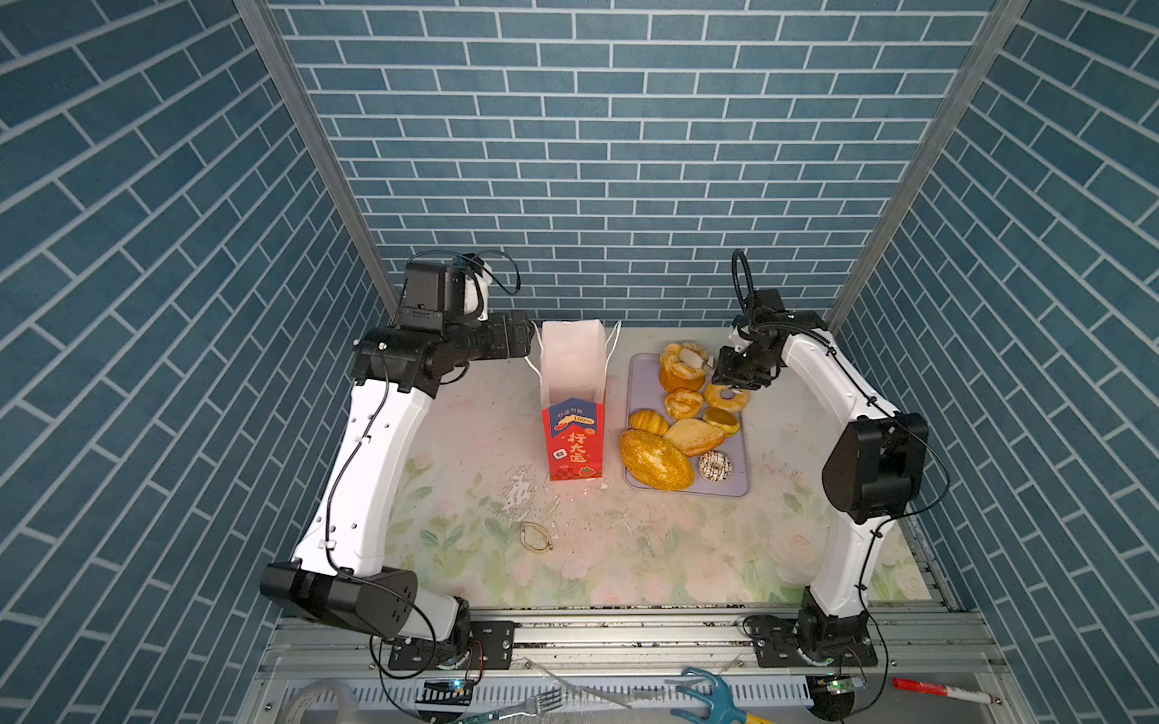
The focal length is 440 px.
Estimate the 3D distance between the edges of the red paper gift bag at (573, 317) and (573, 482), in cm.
34.7
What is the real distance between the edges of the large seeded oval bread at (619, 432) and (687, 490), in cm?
18.3
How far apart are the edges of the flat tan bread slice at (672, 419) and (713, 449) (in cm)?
11.7
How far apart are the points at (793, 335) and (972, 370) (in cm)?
40.3
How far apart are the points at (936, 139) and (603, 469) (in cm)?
93.7
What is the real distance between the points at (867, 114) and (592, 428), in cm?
80.1
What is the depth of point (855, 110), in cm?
85.4
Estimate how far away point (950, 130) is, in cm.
85.0
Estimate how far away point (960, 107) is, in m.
0.823
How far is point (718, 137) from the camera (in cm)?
88.7
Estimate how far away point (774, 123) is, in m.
0.867
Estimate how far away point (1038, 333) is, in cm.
67.4
